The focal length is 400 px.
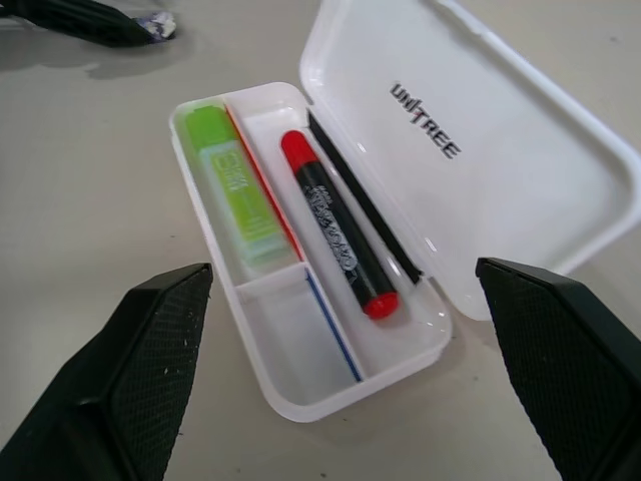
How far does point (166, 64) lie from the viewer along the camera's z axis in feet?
0.947

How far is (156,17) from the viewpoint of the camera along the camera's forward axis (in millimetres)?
310

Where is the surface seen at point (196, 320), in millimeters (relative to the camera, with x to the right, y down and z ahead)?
(-27, 18, 91)

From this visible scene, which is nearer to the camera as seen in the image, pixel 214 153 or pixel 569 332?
pixel 569 332

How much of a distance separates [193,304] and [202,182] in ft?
0.468

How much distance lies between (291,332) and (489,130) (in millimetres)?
121

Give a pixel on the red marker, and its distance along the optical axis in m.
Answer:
(340, 237), 0.195 m

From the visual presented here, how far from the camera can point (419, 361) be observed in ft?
0.546

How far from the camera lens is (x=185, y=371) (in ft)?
0.270

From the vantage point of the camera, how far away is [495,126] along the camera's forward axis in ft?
0.522

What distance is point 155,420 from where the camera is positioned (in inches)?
2.63

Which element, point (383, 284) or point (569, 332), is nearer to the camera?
point (569, 332)

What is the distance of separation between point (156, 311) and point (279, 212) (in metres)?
0.136

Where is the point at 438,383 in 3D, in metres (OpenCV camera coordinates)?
(0.053, 0.063, 0.172)

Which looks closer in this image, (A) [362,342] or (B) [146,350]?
(B) [146,350]

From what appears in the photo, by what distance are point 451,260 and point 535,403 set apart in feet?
0.349

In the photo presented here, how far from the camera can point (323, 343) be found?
0.588 ft

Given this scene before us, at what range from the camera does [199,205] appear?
0.206 meters
